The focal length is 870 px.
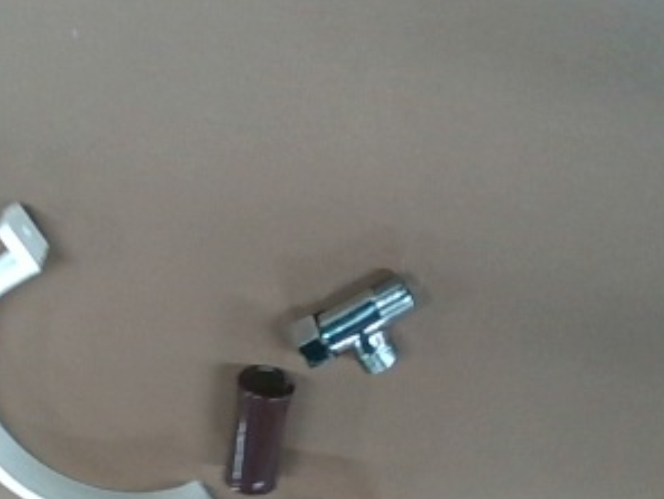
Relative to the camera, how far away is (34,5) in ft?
1.214

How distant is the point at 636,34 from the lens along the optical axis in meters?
0.380

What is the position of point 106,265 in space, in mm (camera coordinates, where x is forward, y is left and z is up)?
(413, 109, -8)

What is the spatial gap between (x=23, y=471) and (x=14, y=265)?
0.396 ft

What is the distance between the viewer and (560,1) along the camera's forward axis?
14.78 inches

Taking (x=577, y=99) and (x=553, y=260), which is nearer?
(x=577, y=99)

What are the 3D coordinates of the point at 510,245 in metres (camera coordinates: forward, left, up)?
(0.413, -0.082, 0.001)

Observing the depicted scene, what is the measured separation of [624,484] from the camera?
46.5 cm

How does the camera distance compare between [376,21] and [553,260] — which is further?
[553,260]

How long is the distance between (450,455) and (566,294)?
4.14 inches

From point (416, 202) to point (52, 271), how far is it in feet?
0.580

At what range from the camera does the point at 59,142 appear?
1.283ft

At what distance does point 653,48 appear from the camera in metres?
0.383

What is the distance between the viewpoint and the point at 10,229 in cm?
38.9

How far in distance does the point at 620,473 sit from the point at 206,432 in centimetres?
22.2

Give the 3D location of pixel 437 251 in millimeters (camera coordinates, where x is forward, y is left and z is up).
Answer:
(414, -49, -2)

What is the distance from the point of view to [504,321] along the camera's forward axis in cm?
42.7

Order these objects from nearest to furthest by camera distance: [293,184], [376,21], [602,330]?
[376,21], [293,184], [602,330]

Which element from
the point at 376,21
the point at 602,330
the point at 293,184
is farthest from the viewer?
the point at 602,330

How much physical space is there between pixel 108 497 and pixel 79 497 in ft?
0.052

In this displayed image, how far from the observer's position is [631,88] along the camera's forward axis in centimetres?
38.8

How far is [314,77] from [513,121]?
0.089 m

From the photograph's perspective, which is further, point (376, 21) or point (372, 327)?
point (372, 327)
